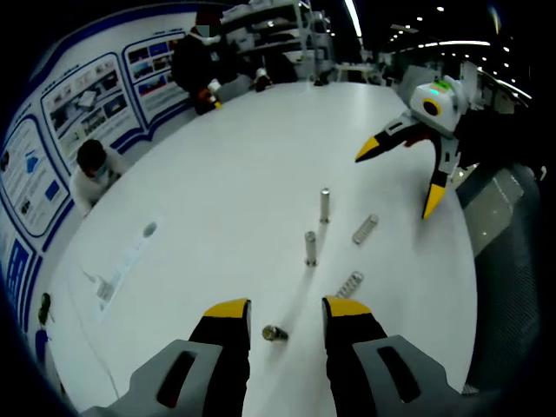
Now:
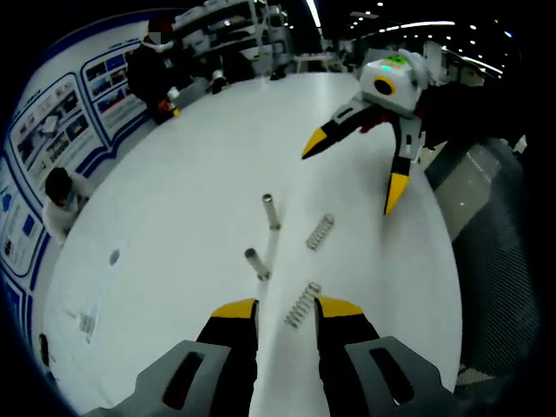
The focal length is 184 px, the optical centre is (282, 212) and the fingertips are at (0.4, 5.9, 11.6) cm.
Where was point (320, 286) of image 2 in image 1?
[362, 276]
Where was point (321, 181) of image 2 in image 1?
[367, 185]
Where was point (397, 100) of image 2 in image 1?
[441, 121]
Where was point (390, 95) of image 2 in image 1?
[436, 115]
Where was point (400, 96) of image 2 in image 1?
[444, 118]
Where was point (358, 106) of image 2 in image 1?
[407, 121]
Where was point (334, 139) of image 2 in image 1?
[384, 148]
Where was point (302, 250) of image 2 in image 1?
[348, 244]
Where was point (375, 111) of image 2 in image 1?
[421, 128]
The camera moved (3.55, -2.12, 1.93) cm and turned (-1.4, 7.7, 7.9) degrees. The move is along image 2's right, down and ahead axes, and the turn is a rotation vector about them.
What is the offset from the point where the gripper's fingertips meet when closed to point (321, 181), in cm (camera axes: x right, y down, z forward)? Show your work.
In image 1: (367, 185)
Lens distortion: too large to triangulate
Depth ≈ 30.3 cm
Right of the camera ≈ 6.7 cm
Down from the camera ≈ -5.4 cm
Offset = (right, down, depth) − fingertips = (6.7, -5.4, 30.3) − (0.4, 5.9, 11.6) = (6.3, -11.3, 18.7) cm
Between the fingers? no
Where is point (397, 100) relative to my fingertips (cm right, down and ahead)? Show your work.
In image 1: (441, 121)
Lens distortion: too large to triangulate
Depth ≈ 15.4 cm
Right of the camera ≈ 13.5 cm
Down from the camera ≈ -13.2 cm
Offset = (right, down, depth) − fingertips = (13.5, -13.2, 15.4) − (0.4, 5.9, 11.6) = (13.1, -19.1, 3.8) cm
Between the fingers? no
